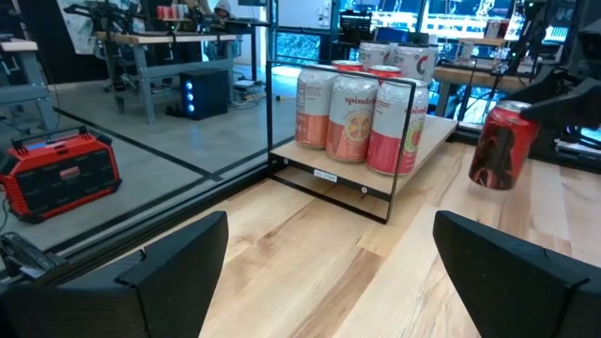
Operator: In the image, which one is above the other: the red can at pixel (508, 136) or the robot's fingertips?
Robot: the red can at pixel (508, 136)
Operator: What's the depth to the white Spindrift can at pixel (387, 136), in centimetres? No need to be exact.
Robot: 38
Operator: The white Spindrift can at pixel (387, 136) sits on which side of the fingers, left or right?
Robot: right
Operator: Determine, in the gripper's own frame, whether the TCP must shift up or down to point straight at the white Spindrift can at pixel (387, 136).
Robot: down
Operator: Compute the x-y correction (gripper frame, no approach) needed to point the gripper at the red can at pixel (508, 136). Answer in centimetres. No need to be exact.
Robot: 25 right and 3 down
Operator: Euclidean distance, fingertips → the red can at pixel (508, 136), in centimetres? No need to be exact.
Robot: 37
